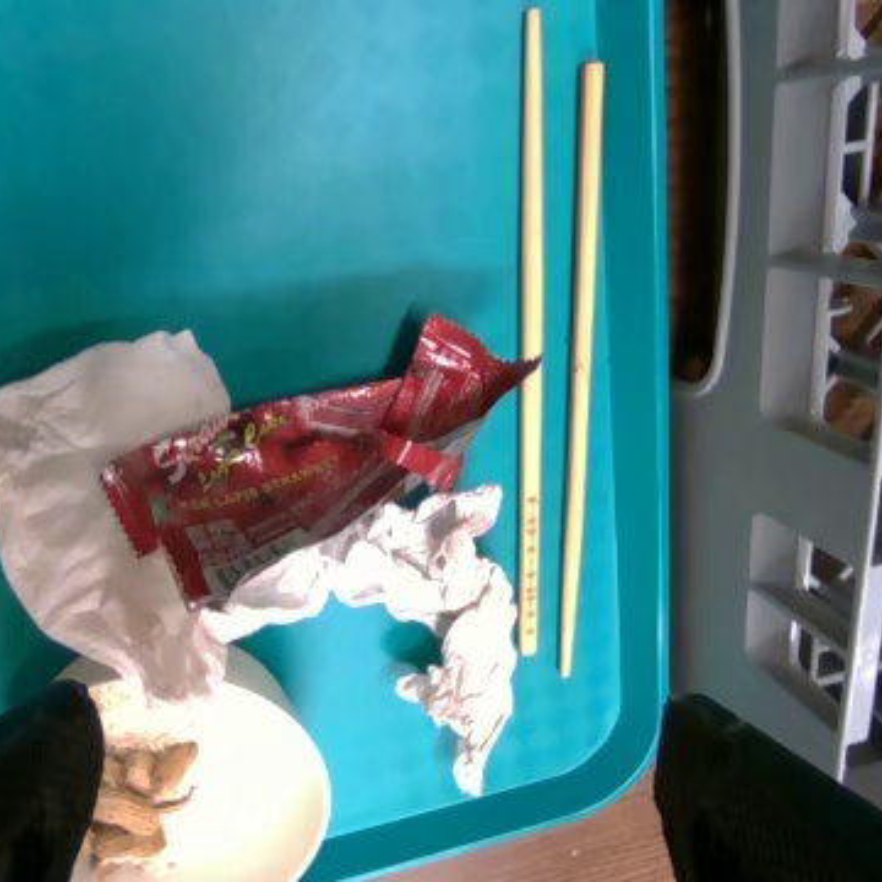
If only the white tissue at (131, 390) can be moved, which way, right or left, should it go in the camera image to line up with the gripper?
right

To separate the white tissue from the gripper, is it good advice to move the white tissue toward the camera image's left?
yes

